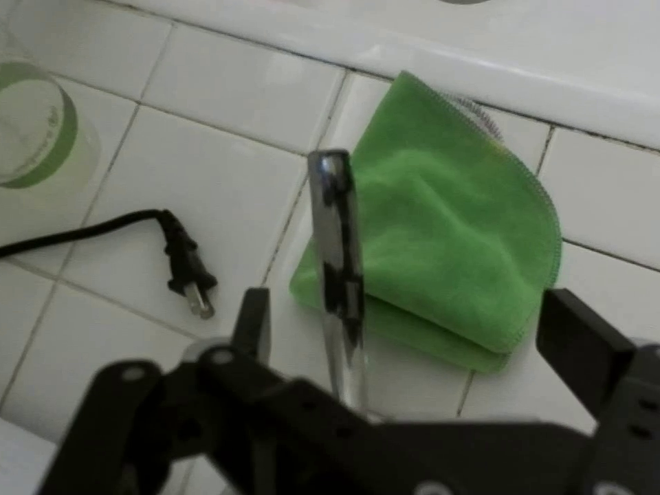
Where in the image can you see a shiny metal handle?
(338, 261)

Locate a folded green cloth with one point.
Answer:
(454, 227)

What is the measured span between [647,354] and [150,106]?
0.898ft

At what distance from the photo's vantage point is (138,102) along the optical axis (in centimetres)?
29.7

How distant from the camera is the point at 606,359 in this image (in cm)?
12.8

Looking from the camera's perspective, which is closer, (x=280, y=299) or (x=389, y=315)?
(x=389, y=315)

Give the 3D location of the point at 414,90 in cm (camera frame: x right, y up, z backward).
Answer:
(4.3, 8.0, -26.0)

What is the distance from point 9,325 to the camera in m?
0.277

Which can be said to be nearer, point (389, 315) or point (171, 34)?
point (389, 315)

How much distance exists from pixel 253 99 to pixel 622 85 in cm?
19.6

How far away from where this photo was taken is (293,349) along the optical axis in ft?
0.839

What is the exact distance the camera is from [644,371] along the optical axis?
109 mm

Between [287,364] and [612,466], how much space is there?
192 mm

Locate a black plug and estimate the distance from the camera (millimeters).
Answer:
(189, 265), 254 millimeters

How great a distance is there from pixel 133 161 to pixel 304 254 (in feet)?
0.403

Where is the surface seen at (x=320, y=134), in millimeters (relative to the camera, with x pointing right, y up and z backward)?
(-6, 63, -279)

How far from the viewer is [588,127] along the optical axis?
0.262m

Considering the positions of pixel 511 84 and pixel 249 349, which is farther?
pixel 511 84

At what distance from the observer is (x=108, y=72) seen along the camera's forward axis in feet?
0.992

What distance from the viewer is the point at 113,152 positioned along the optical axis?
29.2 cm
